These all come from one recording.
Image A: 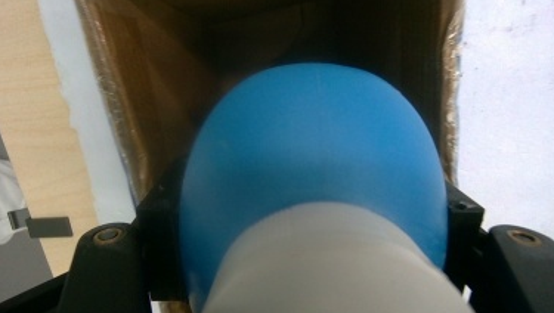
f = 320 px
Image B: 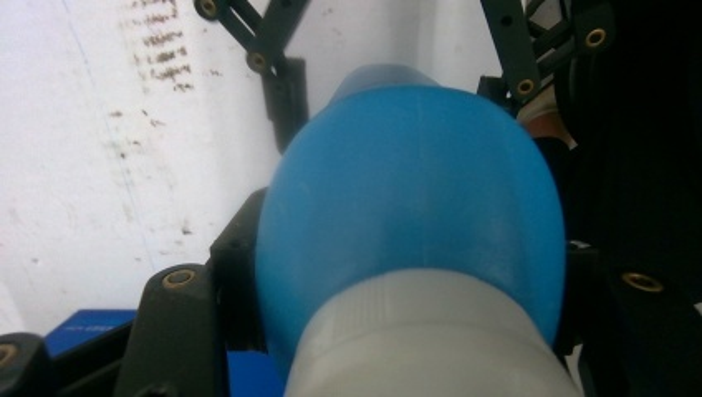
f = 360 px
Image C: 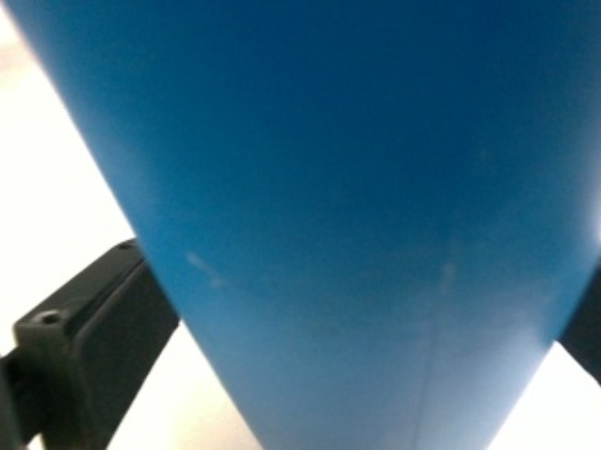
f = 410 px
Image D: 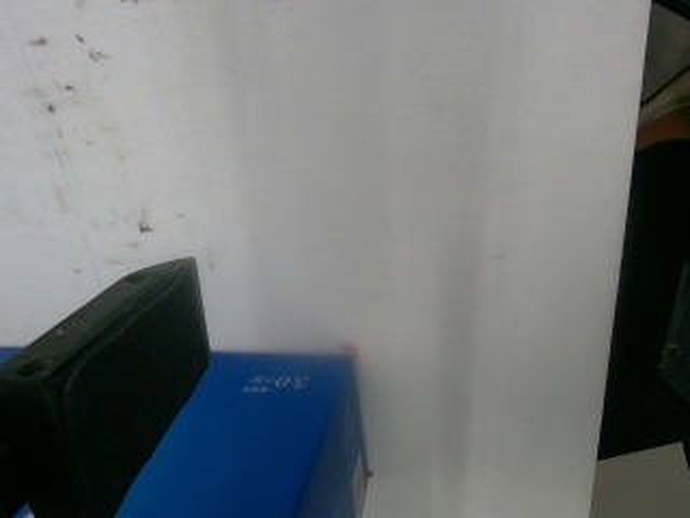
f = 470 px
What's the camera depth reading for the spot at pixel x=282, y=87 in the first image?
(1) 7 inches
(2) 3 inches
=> 2
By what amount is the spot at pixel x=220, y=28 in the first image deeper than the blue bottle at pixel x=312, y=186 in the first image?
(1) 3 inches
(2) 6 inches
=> 2
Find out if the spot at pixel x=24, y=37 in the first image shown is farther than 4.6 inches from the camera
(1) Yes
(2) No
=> 1
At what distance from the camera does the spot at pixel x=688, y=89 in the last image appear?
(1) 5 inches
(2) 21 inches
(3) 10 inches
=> 2
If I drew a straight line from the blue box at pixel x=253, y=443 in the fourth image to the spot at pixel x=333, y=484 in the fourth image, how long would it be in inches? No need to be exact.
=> 2 inches
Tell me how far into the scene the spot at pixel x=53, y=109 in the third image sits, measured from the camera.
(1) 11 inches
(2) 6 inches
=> 1
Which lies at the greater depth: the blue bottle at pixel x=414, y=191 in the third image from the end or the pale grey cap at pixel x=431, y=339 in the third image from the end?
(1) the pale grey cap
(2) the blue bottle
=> 2
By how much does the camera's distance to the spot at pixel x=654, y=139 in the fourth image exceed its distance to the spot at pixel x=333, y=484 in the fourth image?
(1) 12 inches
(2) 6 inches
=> 1
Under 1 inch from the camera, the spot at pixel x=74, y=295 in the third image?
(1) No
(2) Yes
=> 1
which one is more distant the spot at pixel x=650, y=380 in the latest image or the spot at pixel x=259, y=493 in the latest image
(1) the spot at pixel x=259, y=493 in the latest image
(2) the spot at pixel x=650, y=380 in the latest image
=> 2
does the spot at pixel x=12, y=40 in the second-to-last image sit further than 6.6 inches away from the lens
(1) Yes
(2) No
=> 1
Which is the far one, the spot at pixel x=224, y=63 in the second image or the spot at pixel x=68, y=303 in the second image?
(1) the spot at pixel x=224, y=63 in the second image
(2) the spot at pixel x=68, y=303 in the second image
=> 2
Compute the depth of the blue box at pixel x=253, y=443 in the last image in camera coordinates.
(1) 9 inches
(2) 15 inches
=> 1
